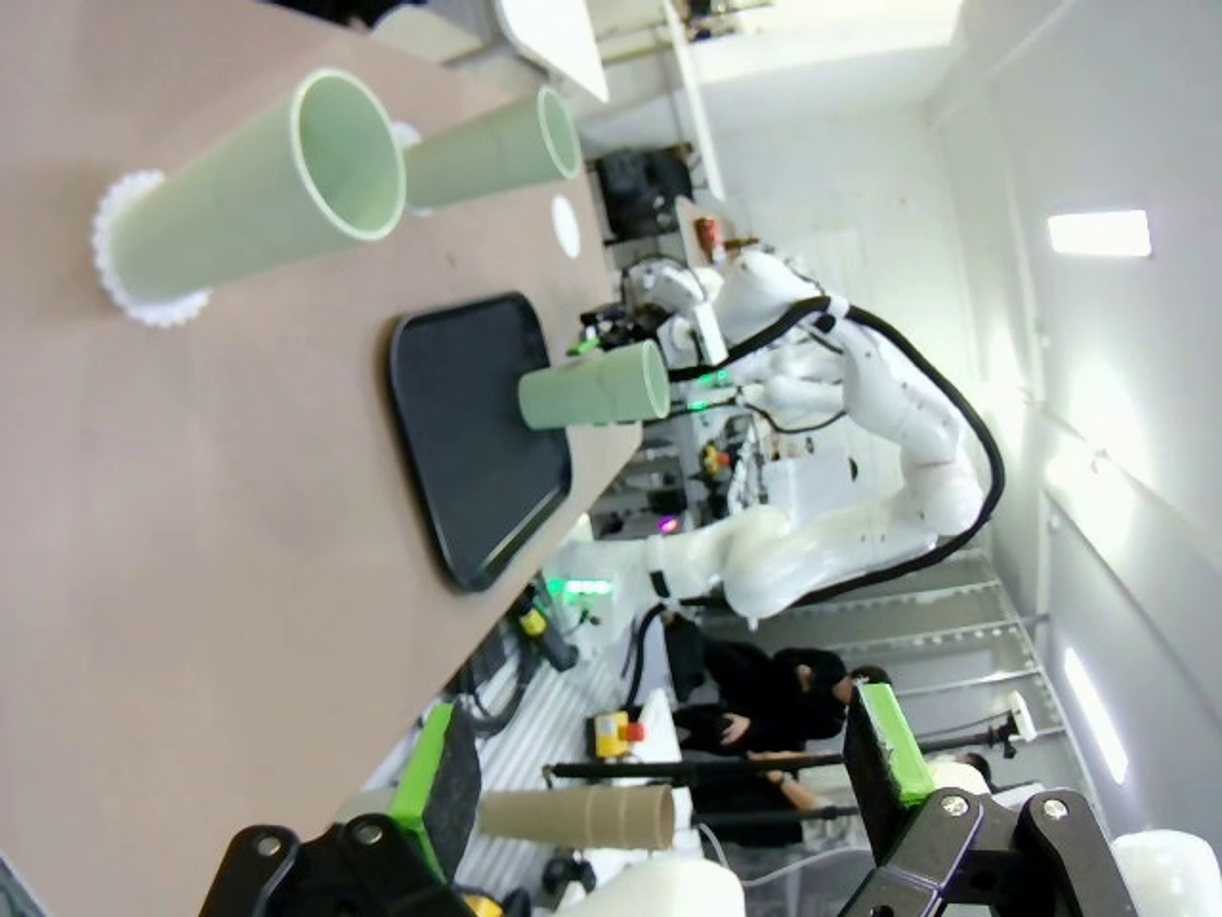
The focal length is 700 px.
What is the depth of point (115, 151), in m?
0.30
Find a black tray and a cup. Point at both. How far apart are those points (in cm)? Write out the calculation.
Black tray: at (489, 476), depth ≈ 71.3 cm
Cup: at (621, 386), depth ≈ 75.1 cm
Offset in the image plane ≈ 16.8 cm
Depth offset = 75.1 - 71.3 = 3.8 cm
Total distance = √(offset in the image plane² + depth offset²) = √(16.8² + 3.8²) = 17.2 cm
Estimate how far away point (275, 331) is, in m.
0.44
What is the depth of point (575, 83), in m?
1.26
